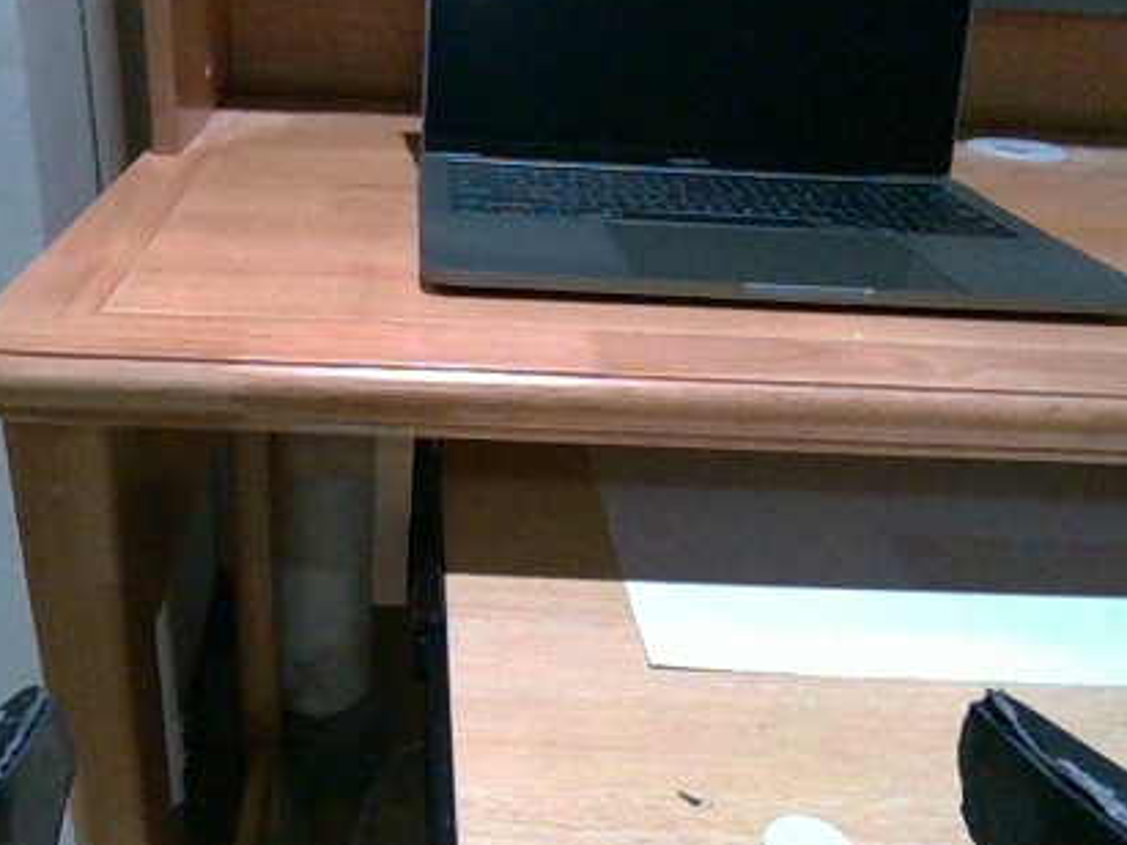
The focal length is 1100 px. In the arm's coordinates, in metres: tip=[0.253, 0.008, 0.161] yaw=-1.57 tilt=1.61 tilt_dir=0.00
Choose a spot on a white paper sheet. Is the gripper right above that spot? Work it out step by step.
White paper sheet: at (769, 561)
Spot straight below the gripper: below the picture
Error right in the picture: about 0.128 m
Error up in the picture: about 0.275 m
Picture right, in the arm's axes = (cos(yaw), sin(yaw)) = (cos(-1.57), sin(-1.57)) = (0.001, -1.000)
Picture up, in the arm's axes = (-sin(yaw), cos(yaw)) = (1.000, 0.001)
Move = error right * picture right + error up * picture up = 0.128 * (0.001, -1.000) + 0.275 * (1.000, 0.001) = (0.275, -0.128) m
New position = tip + move = (0.253, 0.008) + (0.275, -0.128) = (0.528, -0.120) m
Distance to move = sqrt(0.275^2 + (-0.128)^2) = 0.303 m
Lined up (within 0.02 m)? 0.303 >= 0.02, so no
